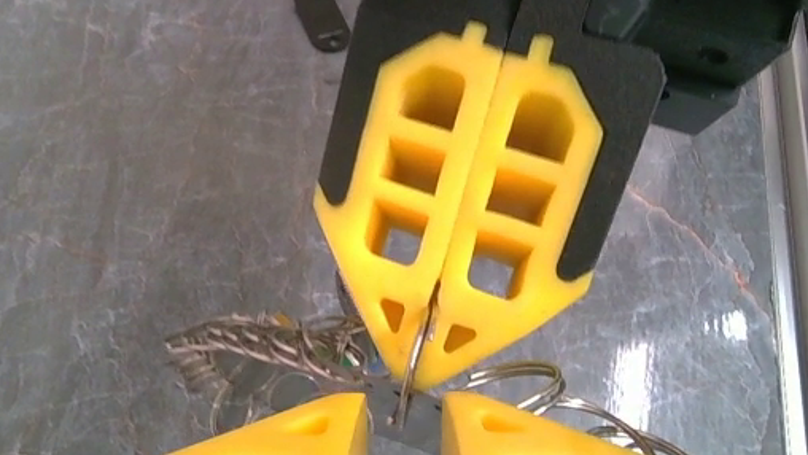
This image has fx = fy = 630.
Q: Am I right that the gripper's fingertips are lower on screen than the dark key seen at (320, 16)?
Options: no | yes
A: yes
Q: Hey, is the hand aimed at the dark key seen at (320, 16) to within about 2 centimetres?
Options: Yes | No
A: No
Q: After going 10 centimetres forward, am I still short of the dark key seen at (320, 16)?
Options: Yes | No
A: Yes
